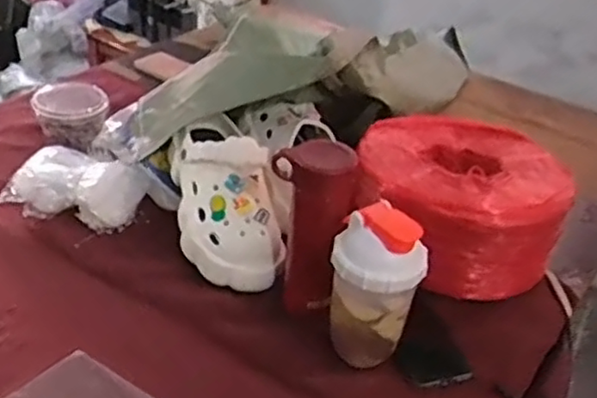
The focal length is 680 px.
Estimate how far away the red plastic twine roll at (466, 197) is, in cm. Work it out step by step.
Edge pixels: (356, 199), (574, 199)
Real size ~ 30.1 cm
Size in pixels = 574 - 356 = 218 px
Distance = focal length * real size / size in pixels = 680 * 30.1 / 218 = 93.9 cm
